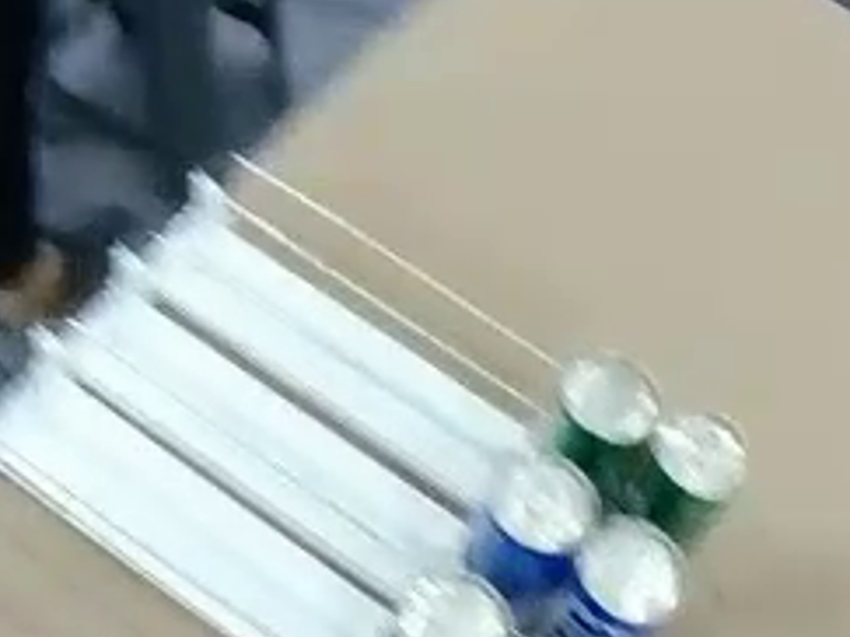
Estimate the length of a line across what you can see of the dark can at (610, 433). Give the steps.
Real span ≈ 4.9 cm
Edge pixels: (552, 424), (649, 440)
Span in pixels = √((649 - 552)² + (440 - 424)²) = 98 px
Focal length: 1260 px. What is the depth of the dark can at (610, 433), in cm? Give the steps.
Depth = focal length × real span / span in pixels = 1260 × 4.9 / 98 = 63.0 cm
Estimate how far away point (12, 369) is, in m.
1.686
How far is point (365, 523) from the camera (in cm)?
72.0
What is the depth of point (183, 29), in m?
1.616
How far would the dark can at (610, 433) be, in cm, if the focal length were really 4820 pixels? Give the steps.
Depth = focal length × real span / span in pixels = 4820 × 4.9 / 98 = 241.0 cm
